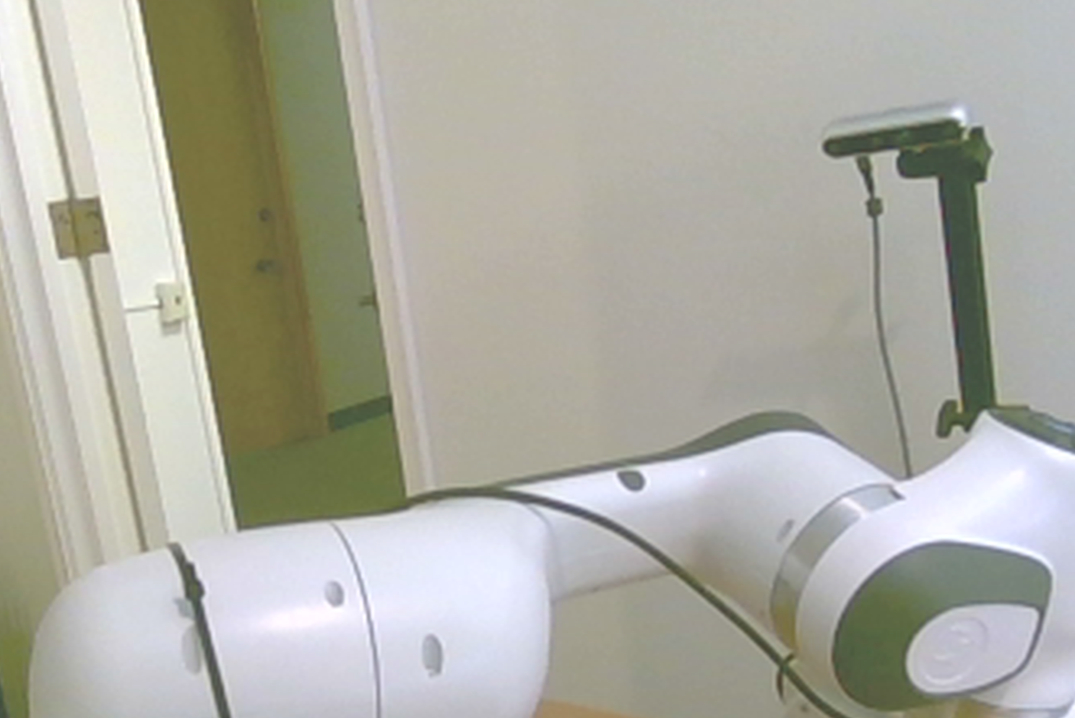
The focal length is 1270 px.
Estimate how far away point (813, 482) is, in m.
0.58
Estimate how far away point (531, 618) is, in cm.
46.5
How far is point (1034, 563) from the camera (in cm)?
55.2
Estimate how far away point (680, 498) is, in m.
0.61
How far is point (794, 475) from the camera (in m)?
0.59
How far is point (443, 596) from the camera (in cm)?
44.5
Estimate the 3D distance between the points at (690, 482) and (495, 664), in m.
0.21
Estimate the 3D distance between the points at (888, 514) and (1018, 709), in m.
0.13
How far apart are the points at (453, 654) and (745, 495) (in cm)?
22.0
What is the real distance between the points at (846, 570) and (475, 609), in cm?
18.3
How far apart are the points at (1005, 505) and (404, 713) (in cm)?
28.9
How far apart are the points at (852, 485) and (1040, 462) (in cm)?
8.0
